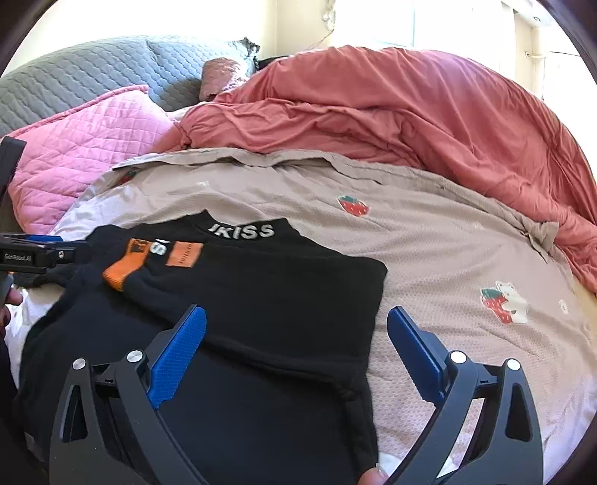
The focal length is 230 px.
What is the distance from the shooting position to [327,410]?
14.5cm

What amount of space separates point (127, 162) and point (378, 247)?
60.9 centimetres

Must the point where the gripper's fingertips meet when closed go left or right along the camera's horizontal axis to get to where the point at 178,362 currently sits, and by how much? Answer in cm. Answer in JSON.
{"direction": "left", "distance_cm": 5.1}

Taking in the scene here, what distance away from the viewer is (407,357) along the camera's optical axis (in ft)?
0.28

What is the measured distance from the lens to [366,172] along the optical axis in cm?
46.7

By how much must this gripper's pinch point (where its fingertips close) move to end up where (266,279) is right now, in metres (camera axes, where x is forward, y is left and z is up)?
(0.123, 0.035, -0.002)

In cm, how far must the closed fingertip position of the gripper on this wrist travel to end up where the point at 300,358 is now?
8.3

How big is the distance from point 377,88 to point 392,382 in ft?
1.90

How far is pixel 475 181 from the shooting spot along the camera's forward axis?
1.288 ft

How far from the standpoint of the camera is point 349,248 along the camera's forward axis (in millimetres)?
312

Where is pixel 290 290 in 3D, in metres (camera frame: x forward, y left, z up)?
(0.241, 0.007, -0.049)

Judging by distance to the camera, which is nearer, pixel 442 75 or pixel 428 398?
pixel 428 398

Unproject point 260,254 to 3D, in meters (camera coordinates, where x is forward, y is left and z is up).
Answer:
(0.280, 0.044, -0.012)

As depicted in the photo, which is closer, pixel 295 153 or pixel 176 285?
pixel 176 285

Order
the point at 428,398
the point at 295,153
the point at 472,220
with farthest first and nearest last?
the point at 295,153
the point at 472,220
the point at 428,398

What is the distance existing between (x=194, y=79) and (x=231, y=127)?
769 millimetres

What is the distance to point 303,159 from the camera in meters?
0.48

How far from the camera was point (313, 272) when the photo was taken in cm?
26.3

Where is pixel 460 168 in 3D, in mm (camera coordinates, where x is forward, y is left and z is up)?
(406, -378, 177)

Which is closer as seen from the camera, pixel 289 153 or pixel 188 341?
pixel 188 341

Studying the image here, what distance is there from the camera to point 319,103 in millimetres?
500

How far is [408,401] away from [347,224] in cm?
26.2

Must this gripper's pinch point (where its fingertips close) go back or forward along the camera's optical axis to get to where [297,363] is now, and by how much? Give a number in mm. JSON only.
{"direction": "forward", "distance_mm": 48}

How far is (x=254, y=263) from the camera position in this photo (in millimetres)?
269

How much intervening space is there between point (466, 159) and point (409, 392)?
0.52m

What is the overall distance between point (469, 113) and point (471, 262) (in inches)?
16.98

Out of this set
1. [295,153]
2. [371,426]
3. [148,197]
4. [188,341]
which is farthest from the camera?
[295,153]
